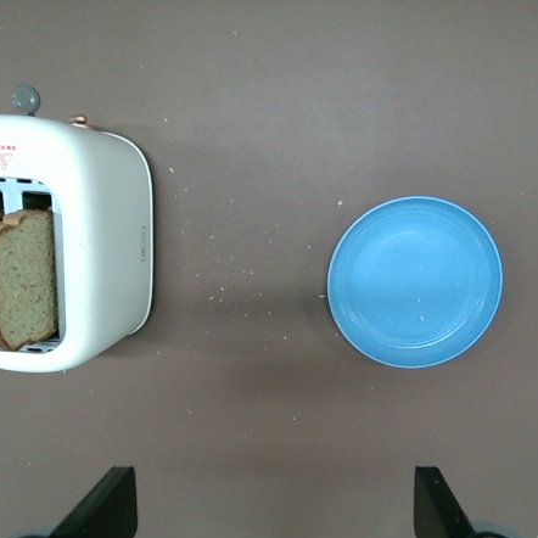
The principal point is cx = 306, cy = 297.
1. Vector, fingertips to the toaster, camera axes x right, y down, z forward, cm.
(-23.8, -17.1, 21.6)
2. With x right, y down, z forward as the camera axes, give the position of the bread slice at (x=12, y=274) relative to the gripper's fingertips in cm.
(-21.6, -8.0, 19.6)
